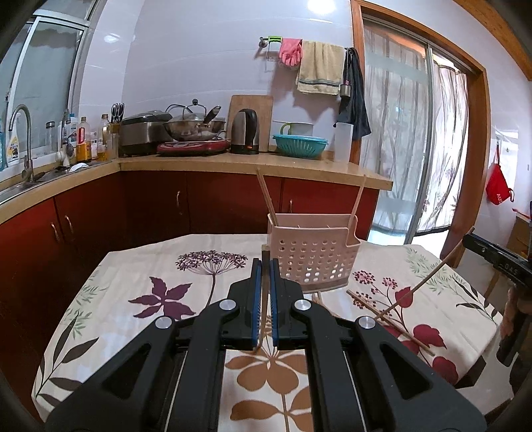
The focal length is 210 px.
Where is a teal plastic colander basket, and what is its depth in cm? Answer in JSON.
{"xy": [294, 146], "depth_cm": 93.4}
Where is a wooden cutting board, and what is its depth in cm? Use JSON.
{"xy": [259, 102], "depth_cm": 107.0}
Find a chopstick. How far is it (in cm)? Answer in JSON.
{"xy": [357, 297], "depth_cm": 36.3}
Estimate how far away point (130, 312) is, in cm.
27.4
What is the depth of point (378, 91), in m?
1.172
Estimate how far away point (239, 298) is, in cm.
8.5
